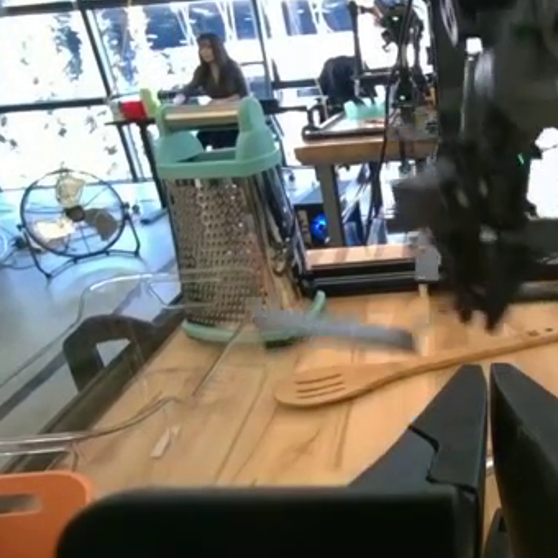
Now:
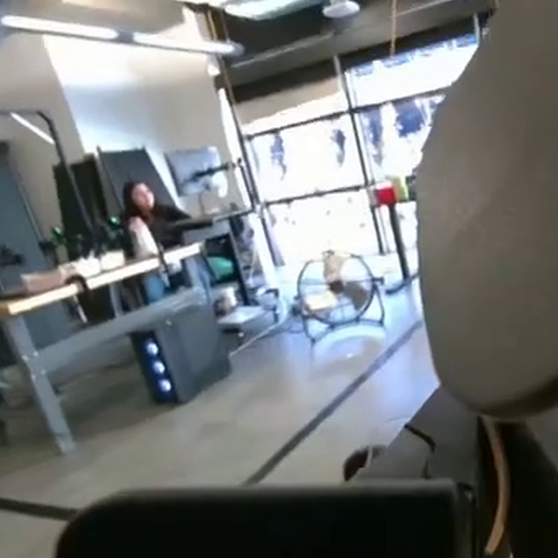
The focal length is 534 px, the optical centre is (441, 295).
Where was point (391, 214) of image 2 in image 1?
[143, 134]
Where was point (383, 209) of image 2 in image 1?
[132, 127]
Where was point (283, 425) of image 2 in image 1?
[13, 371]
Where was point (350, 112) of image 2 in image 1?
[81, 6]
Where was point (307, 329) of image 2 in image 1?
[39, 263]
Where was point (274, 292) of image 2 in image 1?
out of view
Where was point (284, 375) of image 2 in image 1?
[11, 316]
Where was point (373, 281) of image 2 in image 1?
[124, 209]
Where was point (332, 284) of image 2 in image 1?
[69, 211]
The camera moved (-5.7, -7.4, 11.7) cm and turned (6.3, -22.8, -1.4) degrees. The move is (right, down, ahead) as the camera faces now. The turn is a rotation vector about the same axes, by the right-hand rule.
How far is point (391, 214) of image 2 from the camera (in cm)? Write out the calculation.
Same point in image 1: (143, 134)
Lens distortion: small
With the camera's turn undone = (143, 134) rotated by (-6.3, 22.8, 1.4) degrees = (388, 208)
Disparity in y = 208 − 214 = -6 px, too small to triangulate
Depth by eye ≈ 434.3 cm
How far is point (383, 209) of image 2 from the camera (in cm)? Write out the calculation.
Same point in image 1: (132, 127)
Lens distortion: small
With the camera's turn undone = (132, 127) rotated by (-6.3, 22.8, 1.4) degrees = (380, 203)
Disparity in y = 203 − 209 = -6 px, too small to triangulate
Depth by eye ≈ 439.0 cm
